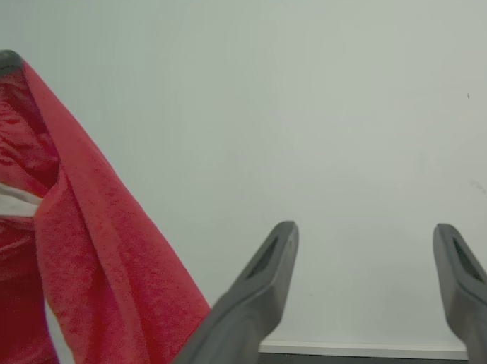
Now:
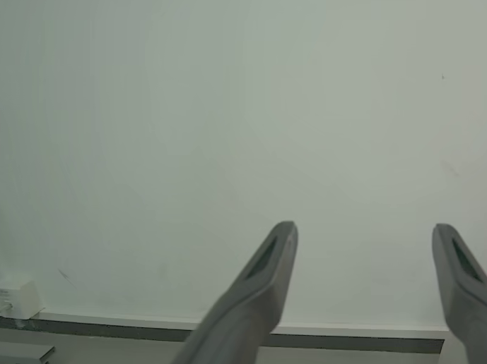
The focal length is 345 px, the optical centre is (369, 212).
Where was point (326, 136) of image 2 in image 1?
[353, 156]
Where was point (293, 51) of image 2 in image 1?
[322, 75]
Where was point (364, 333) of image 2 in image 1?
[392, 354]
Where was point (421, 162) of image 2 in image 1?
[448, 180]
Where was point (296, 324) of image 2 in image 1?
[323, 345]
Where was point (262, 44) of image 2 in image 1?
[292, 70]
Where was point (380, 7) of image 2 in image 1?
[406, 31]
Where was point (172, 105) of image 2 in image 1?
[206, 130]
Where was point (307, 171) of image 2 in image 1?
[334, 191]
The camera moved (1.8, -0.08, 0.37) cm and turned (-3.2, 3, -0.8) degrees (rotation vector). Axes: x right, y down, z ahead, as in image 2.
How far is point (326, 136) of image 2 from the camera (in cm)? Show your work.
Same point in image 1: (353, 156)
Lens distortion: small
Corrected for the turn = (353, 156) rotated by (3.2, -3, 0.8) degrees = (335, 135)
Shift in x = 335 − 326 = 9 px, too small to triangulate
Estimated depth ≈ 63.6 cm
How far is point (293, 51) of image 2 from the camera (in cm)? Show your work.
Same point in image 1: (322, 75)
Lens distortion: small
Corrected for the turn = (322, 75) rotated by (3.2, -3, 0.8) degrees = (304, 50)
Shift in x = 304 − 293 = 11 px
Pixels from centre = 304 − 369 = -65 px
Depth = (focal length × move right − pixels from centre × move ahead) / shift = (345 × 1.8 − (-65) × 0.37) / 11 = (621 − (-24.05)) / 11 = 645.05 / 11 = 58.6 cm
